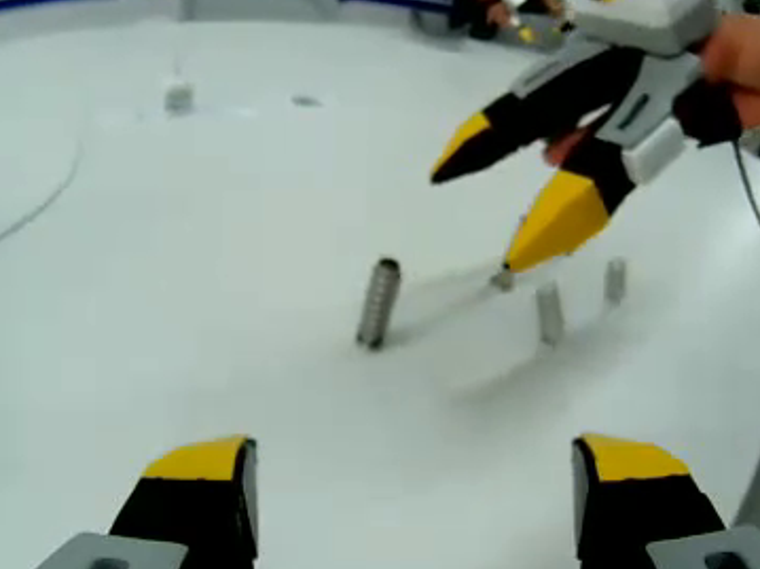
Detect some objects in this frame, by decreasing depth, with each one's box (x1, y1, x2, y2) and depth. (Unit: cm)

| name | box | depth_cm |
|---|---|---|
| metal spring | [605, 258, 627, 307] | 36.0 |
| metal spring | [536, 283, 565, 347] | 29.1 |
| metal spring | [356, 258, 402, 351] | 22.4 |

